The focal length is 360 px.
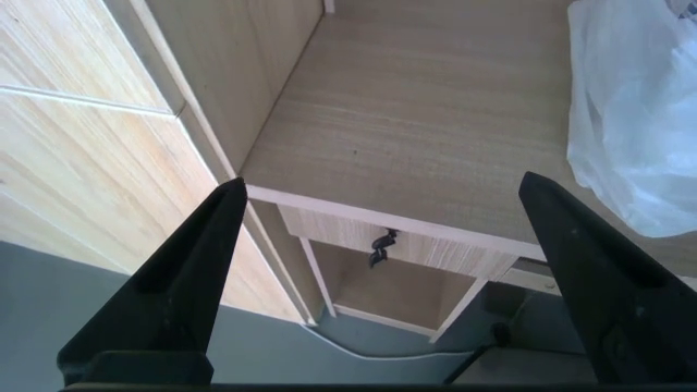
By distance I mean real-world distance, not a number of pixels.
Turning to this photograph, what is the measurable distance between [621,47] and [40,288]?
5.092 feet

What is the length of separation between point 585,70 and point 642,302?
15.70 inches

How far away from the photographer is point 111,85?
0.889 feet

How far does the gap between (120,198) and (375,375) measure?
74.7 centimetres

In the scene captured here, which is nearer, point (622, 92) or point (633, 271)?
point (633, 271)

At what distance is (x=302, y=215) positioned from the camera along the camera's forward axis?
0.44 metres

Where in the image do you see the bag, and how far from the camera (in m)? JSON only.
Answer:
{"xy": [638, 109], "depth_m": 0.284}

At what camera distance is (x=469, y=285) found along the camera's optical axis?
56.1 centimetres

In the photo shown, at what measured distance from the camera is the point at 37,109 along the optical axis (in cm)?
32.3

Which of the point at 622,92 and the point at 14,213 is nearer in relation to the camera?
the point at 622,92

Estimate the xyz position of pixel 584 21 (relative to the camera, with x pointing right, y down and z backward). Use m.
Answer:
(0.284, -0.219, -0.418)

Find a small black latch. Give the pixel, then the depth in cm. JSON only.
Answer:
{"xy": [379, 249], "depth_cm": 40.7}

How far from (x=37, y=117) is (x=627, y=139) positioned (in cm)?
53.2

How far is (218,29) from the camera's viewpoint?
0.984 feet

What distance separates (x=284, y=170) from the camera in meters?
0.39

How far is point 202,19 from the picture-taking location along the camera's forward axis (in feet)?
0.91

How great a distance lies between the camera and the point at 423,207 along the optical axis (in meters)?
0.36

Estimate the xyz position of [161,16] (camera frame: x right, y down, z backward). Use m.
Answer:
(-0.126, -0.126, -0.236)
